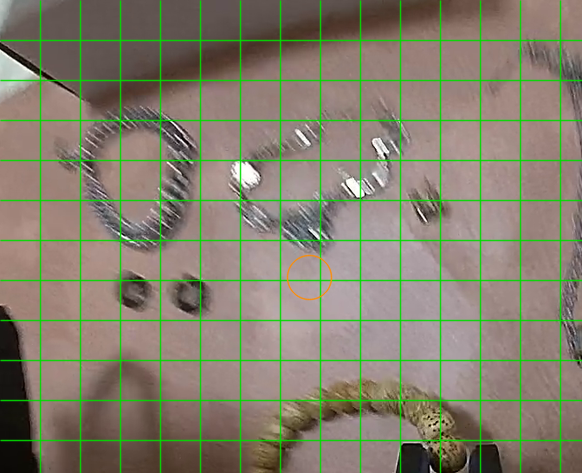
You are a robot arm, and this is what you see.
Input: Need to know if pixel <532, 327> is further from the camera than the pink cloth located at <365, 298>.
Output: no
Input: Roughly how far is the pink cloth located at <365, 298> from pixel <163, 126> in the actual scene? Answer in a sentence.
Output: The 3D distance between the pink cloth located at <365, 298> and pixel <163, 126> comes to 124 mm.
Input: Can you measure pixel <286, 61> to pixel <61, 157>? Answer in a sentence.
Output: Pixel <61, 157> lies at a distance from pixel <286, 61> of about 127 mm.
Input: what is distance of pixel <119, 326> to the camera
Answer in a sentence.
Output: From the lens, pixel <119, 326> is about 214 mm away.
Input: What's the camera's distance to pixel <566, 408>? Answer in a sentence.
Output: The camera is separated from pixel <566, 408> by 141 mm.
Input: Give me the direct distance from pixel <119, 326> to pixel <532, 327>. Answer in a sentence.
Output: Going straight from pixel <119, 326> to pixel <532, 327> covers 160 mm.
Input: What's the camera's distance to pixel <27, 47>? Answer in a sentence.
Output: Pixel <27, 47> has a depth from the camera of 216 mm.
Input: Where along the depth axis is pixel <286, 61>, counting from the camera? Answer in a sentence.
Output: The distance between the camera and pixel <286, 61> comes out to 217 mm.
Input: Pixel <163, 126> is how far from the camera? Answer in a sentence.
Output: The distance between the camera and pixel <163, 126> comes out to 234 mm.
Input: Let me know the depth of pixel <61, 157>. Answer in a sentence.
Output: From the viewpoint of this photo, pixel <61, 157> is 259 mm away.
